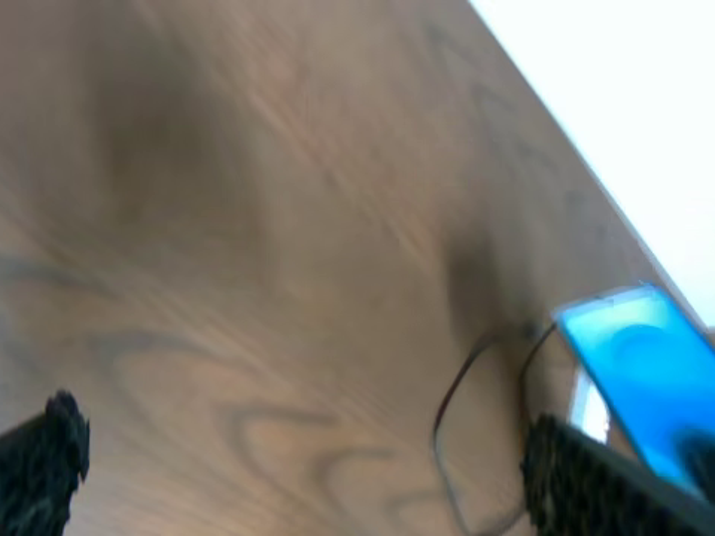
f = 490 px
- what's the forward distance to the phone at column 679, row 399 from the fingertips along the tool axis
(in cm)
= 14.7
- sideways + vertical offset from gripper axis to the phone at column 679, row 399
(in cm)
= right 21.8, then down 12.0
